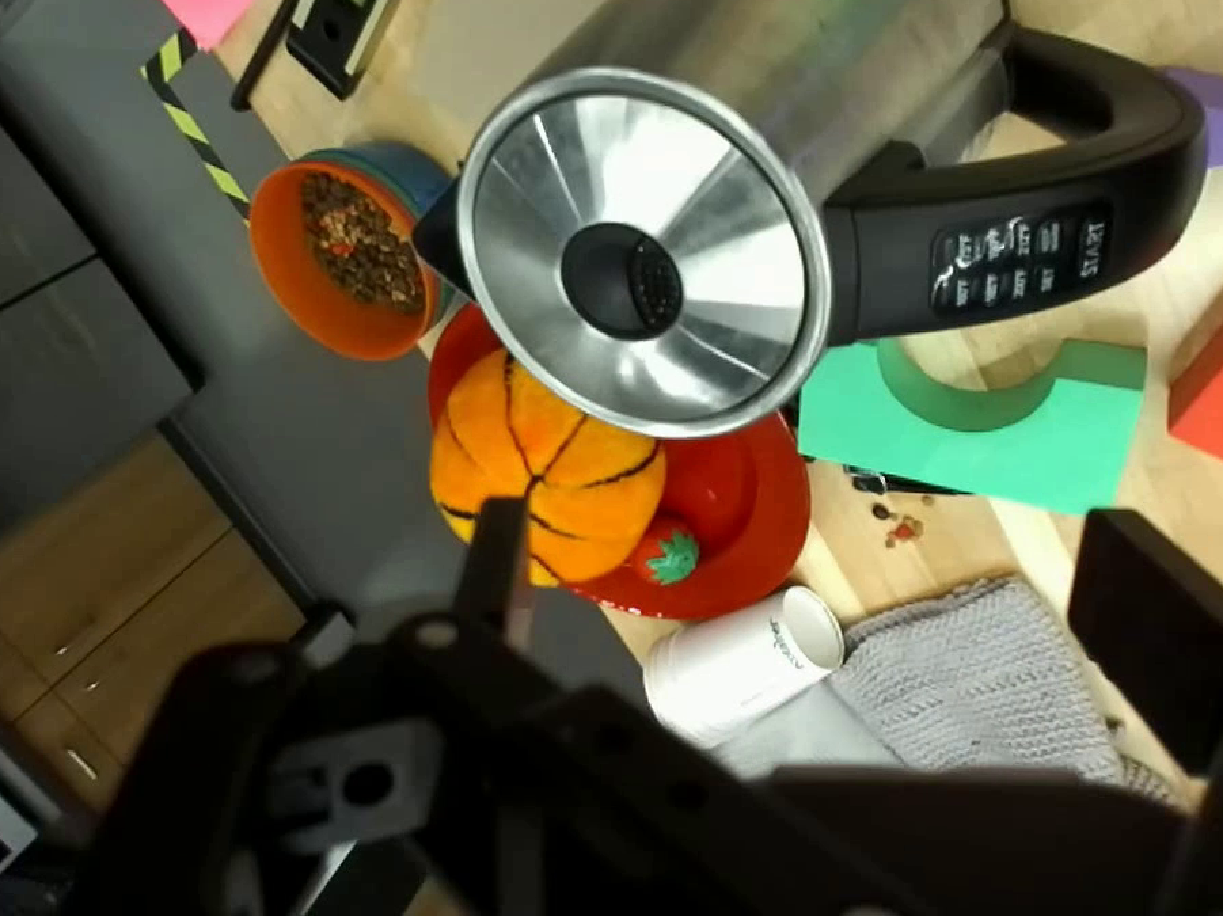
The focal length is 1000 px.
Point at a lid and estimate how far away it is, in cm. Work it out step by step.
Pixel: (642, 242)
Edges: (500, 108), (788, 396)
Size in the image = √((788 - 500)² + (396 - 108)²) = 407 px
Actual size ≈ 11.3 cm
Depth = focal length · actual size / size in the image = 1000 · 11.3 / 407 = 27.8 cm
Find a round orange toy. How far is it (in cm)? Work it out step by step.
Pixel: (521, 445)
Edges: (439, 421), (640, 537)
Size in the image = √((640 - 439)² + (537 - 421)²) = 232 px
Actual size ≈ 13.2 cm
Depth = focal length · actual size / size in the image = 1000 · 13.2 / 232 = 56.9 cm
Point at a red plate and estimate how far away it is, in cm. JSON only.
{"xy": [739, 476], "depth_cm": 59.5}
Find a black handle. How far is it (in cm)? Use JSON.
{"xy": [975, 242], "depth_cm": 25.9}
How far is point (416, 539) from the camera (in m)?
2.425
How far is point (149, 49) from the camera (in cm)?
191.2
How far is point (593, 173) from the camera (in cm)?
26.8
